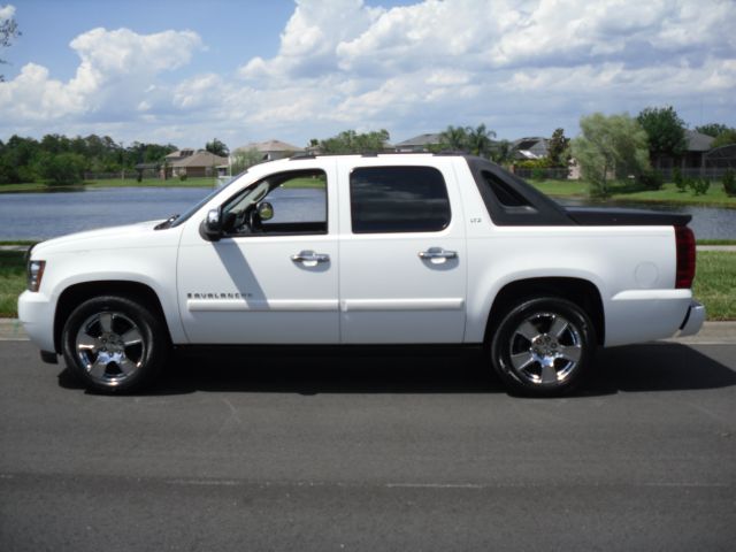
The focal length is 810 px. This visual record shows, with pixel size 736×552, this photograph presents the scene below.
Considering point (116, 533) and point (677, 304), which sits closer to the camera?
point (116, 533)

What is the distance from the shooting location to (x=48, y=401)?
6520mm

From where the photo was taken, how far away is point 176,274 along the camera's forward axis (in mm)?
6391

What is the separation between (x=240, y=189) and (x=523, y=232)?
226 cm

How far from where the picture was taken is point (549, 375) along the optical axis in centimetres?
648

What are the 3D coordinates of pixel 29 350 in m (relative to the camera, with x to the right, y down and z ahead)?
(-3.48, 0.76, 8.38)

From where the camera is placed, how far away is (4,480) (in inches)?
189

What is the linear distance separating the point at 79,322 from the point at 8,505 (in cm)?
229

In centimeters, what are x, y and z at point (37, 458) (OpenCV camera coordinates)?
(-211, 116, 519)

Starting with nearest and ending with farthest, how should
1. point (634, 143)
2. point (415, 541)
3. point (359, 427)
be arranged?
point (415, 541)
point (359, 427)
point (634, 143)

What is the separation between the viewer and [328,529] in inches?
162

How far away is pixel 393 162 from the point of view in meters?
6.49

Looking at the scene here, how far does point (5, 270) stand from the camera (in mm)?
13367

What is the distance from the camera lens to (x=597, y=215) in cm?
653

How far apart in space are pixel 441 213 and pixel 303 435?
79.6 inches

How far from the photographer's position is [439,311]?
629 centimetres

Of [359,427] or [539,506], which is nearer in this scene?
[539,506]

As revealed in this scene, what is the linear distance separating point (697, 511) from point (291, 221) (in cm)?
432

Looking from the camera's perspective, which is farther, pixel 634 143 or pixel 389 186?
pixel 634 143

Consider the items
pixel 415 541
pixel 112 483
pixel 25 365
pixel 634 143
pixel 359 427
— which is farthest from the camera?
pixel 634 143

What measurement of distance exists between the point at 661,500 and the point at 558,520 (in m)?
0.66

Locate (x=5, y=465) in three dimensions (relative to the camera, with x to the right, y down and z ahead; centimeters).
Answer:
(-226, 118, 507)

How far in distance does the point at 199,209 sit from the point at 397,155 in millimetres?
1642
